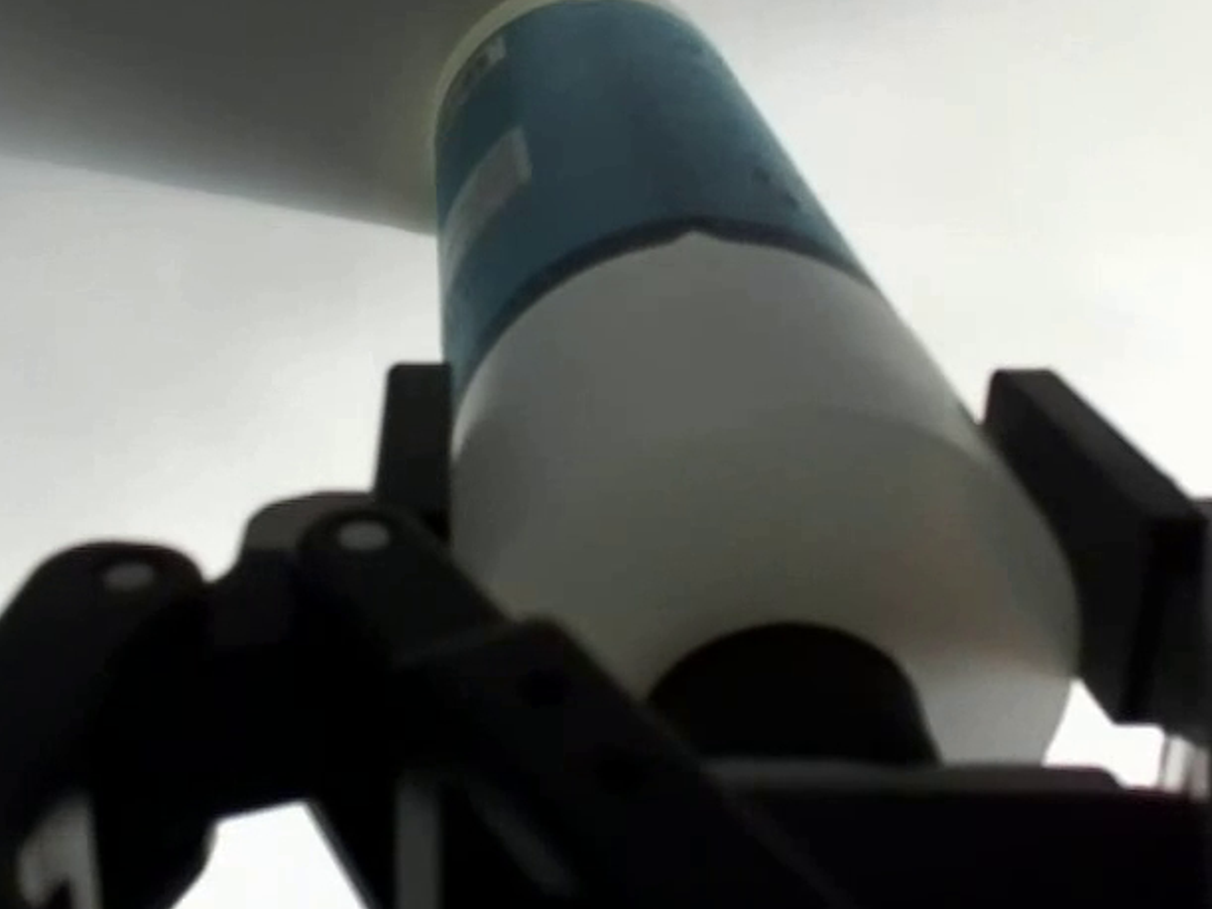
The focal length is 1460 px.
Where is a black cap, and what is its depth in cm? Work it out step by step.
Location: (792, 693)
Edges: (656, 686), (913, 697)
Span in pixels = √((913 − 656)² + (697 − 686)²) = 257 px
Physical span ≈ 2.2 cm
Depth = focal length × physical span ÷ span in pixels = 1460 × 2.2 ÷ 257 = 12.5 cm
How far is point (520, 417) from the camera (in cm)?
14.5
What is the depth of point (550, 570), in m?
0.133
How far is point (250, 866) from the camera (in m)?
0.351
